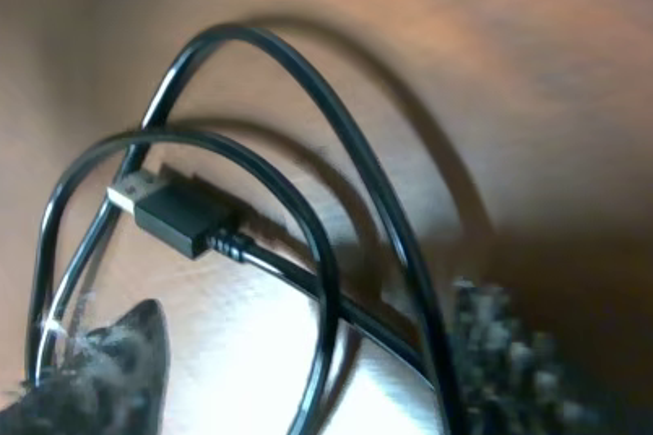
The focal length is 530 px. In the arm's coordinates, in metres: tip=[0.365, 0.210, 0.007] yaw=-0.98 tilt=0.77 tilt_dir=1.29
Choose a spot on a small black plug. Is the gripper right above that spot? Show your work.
Small black plug: at (179, 216)
Going straight down, the gripper lands at: (334, 341)
Gap right in the image ≈ -0.039 m
Gap up in the image ≈ 0.025 m
Image right, in the arm's axes = (cos(yaw), sin(yaw)) = (cos(-0.98), sin(-0.98)) = (0.557, -0.830)
Image up, in the arm's axes = (-sin(yaw), cos(yaw)) = (0.830, 0.557)
Move = gap right × image right + gap up × image up = -0.039 × (0.557, -0.830) + 0.025 × (0.830, 0.557) = (-0.001, 0.046) m
New position = tip + move = (0.365, 0.210) + (-0.001, 0.046) = (0.364, 0.256) m
Length of the move = √((-0.001)² + 0.046²) = 0.046 m
Lined up (within 0.02 m)? 0.046 ≥ 0.02, so no
